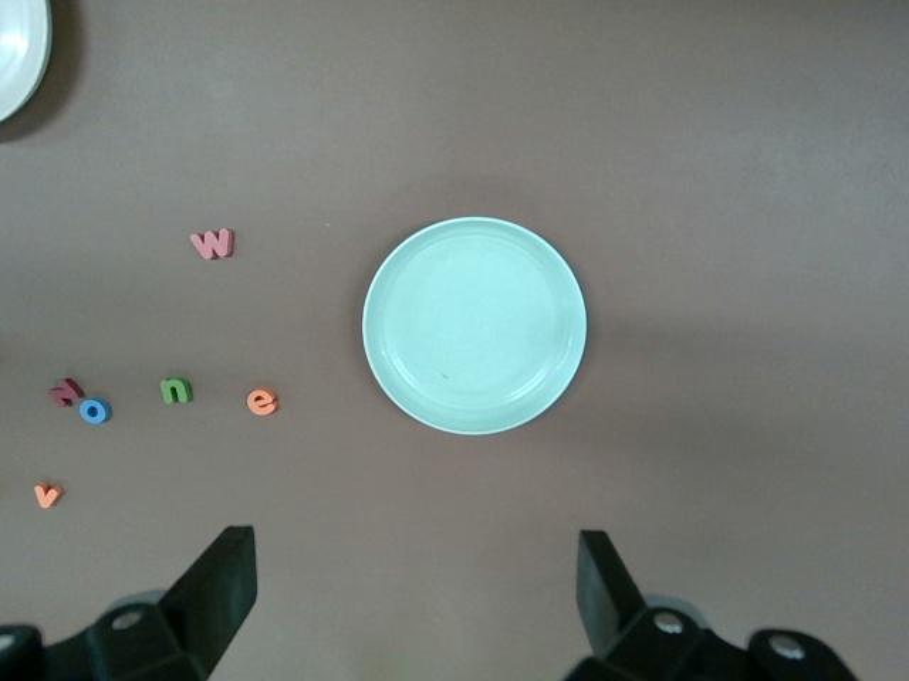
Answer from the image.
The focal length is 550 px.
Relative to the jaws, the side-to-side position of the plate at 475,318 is 3.0 cm right.
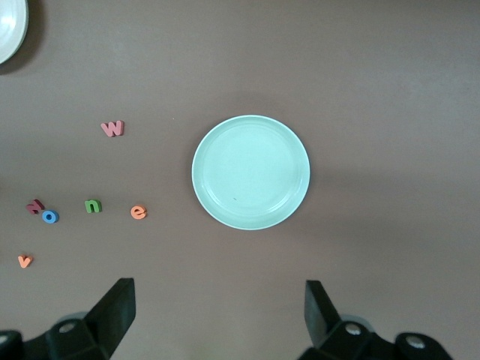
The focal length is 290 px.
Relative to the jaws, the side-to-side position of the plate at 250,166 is 3.0 cm right.
